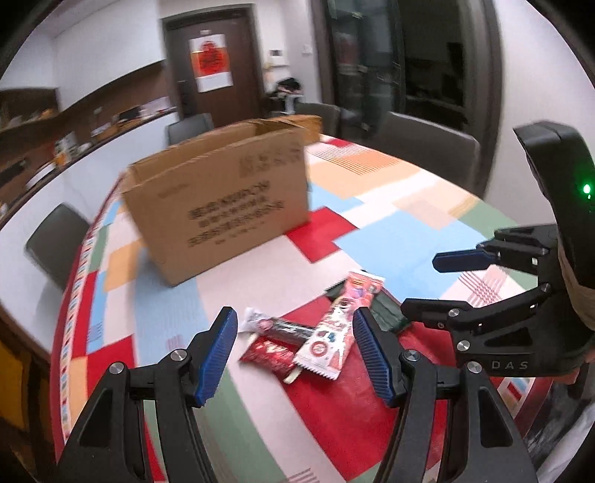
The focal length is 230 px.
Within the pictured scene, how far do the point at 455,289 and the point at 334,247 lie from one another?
17.2cm

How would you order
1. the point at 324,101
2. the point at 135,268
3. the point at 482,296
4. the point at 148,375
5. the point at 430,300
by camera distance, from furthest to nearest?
the point at 324,101 > the point at 135,268 > the point at 482,296 > the point at 430,300 > the point at 148,375

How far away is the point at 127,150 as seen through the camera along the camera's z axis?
1410 mm

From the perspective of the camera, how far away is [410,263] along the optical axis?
268 mm

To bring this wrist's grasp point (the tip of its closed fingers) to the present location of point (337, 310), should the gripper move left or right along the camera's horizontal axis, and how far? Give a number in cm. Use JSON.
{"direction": "right", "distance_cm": 4.0}

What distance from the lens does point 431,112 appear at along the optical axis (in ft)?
7.298

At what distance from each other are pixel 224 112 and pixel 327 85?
1142 mm

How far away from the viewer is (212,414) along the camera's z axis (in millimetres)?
158

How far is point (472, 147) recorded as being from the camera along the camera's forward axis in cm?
41.7

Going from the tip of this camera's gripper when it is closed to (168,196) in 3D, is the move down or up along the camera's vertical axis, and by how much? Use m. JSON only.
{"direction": "up", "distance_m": 0.095}

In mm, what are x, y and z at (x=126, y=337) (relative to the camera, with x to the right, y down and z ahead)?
(-218, 110, 221)

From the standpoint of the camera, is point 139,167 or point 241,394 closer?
point 241,394

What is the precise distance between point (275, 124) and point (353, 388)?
1.153ft

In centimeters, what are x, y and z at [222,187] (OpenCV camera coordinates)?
(-8.1, -7.4, 24.1)

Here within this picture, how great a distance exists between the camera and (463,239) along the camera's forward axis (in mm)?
288

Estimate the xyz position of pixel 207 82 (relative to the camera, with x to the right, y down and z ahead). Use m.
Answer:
(-0.912, -1.774, 1.755)

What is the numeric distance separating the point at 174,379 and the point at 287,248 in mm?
261

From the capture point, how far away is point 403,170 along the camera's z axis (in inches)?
18.90

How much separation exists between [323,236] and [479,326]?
9.95 inches

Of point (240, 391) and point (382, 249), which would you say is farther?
point (382, 249)

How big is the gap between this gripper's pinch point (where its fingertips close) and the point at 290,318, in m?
0.107

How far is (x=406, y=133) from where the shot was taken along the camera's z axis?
1.929ft

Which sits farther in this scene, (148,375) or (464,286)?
(464,286)

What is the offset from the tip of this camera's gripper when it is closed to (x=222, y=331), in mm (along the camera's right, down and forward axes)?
(-33, 1, -35)

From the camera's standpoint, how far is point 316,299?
24.7 centimetres

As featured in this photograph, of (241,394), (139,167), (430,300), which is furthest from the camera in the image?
(139,167)

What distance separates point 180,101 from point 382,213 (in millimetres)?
2374
